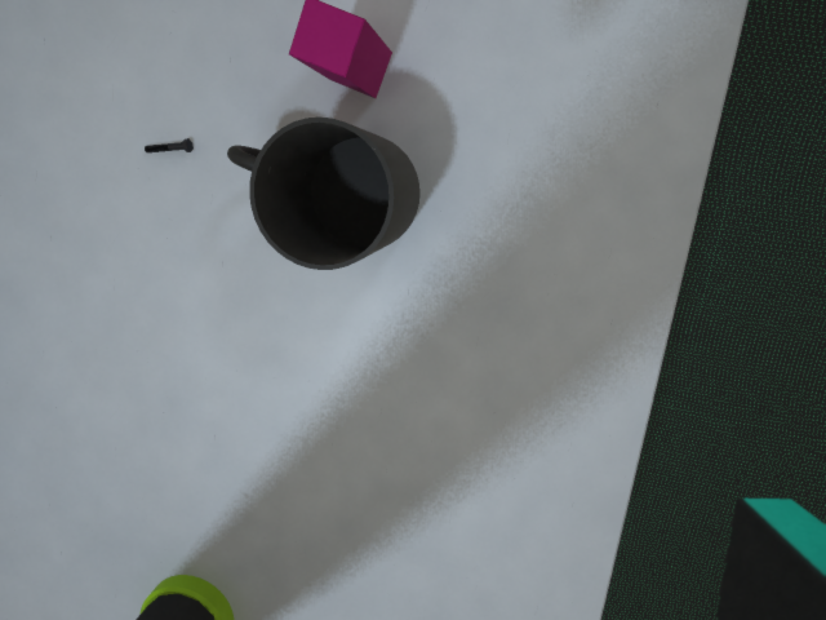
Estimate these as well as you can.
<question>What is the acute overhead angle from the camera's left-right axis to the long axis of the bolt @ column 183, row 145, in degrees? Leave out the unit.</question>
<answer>4</answer>
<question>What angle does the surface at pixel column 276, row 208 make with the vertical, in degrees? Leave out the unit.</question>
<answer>0</answer>
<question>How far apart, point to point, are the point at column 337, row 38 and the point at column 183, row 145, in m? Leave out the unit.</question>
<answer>0.179</answer>
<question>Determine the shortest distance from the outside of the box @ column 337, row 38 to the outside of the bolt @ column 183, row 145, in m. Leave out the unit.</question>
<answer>0.124</answer>
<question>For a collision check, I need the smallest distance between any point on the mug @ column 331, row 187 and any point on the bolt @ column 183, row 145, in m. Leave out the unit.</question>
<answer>0.075</answer>
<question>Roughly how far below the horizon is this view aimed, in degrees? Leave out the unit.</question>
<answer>75</answer>
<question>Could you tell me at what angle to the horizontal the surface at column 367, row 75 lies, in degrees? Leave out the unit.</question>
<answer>90</answer>
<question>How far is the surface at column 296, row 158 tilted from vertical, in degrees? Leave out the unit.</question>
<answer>0</answer>
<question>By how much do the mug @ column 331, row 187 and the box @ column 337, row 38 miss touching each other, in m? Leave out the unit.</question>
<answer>0.026</answer>
